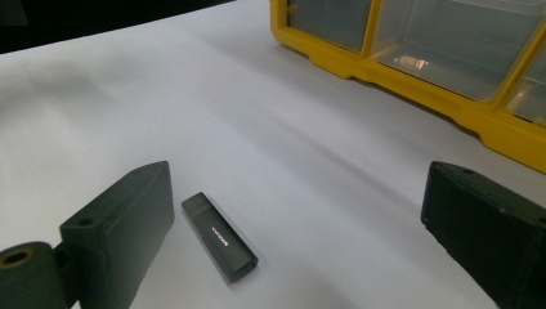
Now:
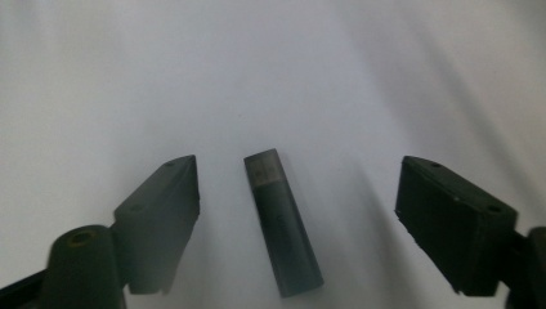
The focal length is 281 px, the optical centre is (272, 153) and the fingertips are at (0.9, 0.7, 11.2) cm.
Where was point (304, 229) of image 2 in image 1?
[235, 232]
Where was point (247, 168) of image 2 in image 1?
[184, 208]
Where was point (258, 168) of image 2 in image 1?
[192, 205]
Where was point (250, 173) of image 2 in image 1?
[187, 210]
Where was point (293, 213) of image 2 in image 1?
[224, 223]
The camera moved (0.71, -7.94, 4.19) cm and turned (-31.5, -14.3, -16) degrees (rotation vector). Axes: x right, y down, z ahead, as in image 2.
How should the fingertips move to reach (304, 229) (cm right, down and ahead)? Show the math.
Same point in image 1: (235, 232)
Lens distortion: small
Corrected for the turn = (235, 232) rotated by (31.5, 14.3, 16) degrees = (308, 71)
Disparity in y = 71 - 229 = -158 px
Pixels from centre = 71 - 153 = -82 px
Depth = (focal length * move down - pixels from centre * move ahead) / disparity = (281 * (-7.94) - (-82) * 4.19) / (-158) = (-2231.14 - (-343.58)) / (-158) = -1887.56 / (-158) = 11.9 cm
Right of the camera = (x - centre x) * depth / focal length = (304 - 272) * 11.9 / 281 = 1.4 cm
Down from the camera = (y - centre y) * depth / focal length = (229 - 153) * 11.9 / 281 = 3.2 cm
Offset = (right, down, depth) - fingertips = (1.4, 3.2, 11.9) - (0.9, 0.7, 11.2) = (0.5, 2.5, 0.7) cm
If I closed now, would that point be between the fingertips? no
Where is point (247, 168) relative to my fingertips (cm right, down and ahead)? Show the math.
Same point in image 1: (184, 208)
Lens distortion: small
Corrected for the turn = (184, 208) rotated by (31.5, 14.3, 16) degrees = (265, 33)
Disparity in y = 33 - 168 = -135 px
Pixels from centre = 33 - 153 = -120 px
Depth = (focal length * move down - pixels from centre * move ahead) / disparity = (281 * (-7.94) - (-120) * 4.19) / (-135) = (-2231.14 - (-502.8)) / (-135) = -1728.34 / (-135) = 12.8 cm
Right of the camera = (x - centre x) * depth / focal length = (247 - 272) * 12.8 / 281 = -1.1 cm
Down from the camera = (y - centre y) * depth / focal length = (168 - 153) * 12.8 / 281 = 0.7 cm
Offset = (right, down, depth) - fingertips = (-1.1, 0.7, 12.8) - (0.9, 0.7, 11.2) = (-2.0, 0.0, 1.6) cm
If I closed now, would that point be between the fingertips? maybe
